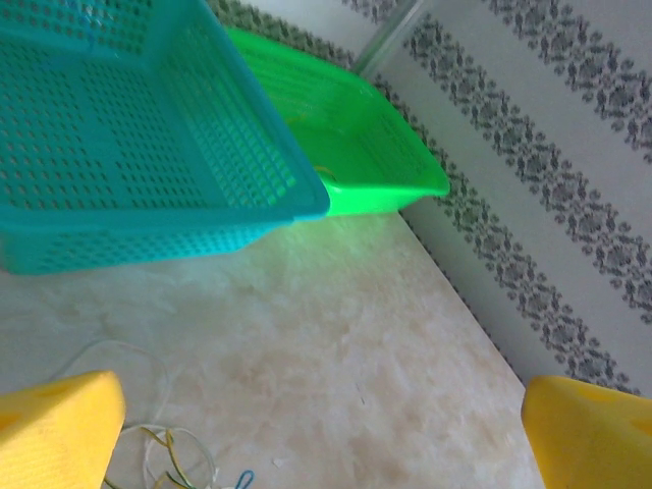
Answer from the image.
- For a narrow frame that holds only half the photo, left or right, which half should go in so the part of the teal basket at pixel (148, 150) is included? Format: JSON
- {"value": "left"}
- If the camera panned left, would the teal basket at pixel (148, 150)'s distance from the centre of the view grow? Format: JSON
- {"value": "no"}
